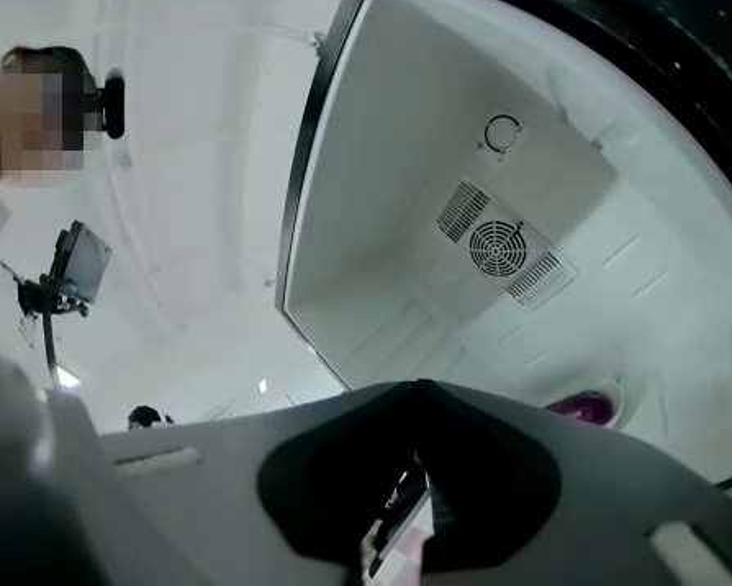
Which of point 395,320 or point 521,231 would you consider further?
point 395,320

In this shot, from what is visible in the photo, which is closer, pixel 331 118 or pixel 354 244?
pixel 331 118

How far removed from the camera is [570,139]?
18.6 centimetres

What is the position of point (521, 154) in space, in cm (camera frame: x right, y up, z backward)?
(18.9, 17.3, -23.9)

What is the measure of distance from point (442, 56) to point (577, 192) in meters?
0.218

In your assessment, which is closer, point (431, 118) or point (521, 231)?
point (431, 118)

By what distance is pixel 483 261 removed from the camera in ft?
1.140

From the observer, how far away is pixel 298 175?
0.212 m

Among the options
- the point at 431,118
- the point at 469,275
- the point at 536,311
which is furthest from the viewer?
the point at 469,275

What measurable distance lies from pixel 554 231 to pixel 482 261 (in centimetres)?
11.9

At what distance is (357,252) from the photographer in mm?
367

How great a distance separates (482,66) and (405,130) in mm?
98

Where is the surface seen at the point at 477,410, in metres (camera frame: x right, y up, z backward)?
(0.036, -0.041, -0.075)

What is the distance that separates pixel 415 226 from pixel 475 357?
26.5 cm

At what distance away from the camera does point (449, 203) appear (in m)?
0.347

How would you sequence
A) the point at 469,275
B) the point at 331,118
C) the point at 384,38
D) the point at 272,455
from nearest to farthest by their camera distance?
the point at 272,455 → the point at 384,38 → the point at 331,118 → the point at 469,275

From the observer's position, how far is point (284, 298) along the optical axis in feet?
1.199

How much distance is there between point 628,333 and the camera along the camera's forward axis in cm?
22.3

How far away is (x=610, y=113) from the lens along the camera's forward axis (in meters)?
0.065

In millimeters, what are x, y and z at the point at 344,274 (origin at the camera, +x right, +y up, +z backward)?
(-34, 29, -393)

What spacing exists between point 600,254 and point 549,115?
0.604 ft

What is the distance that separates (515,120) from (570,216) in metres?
0.142

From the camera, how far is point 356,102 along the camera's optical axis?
0.159 m
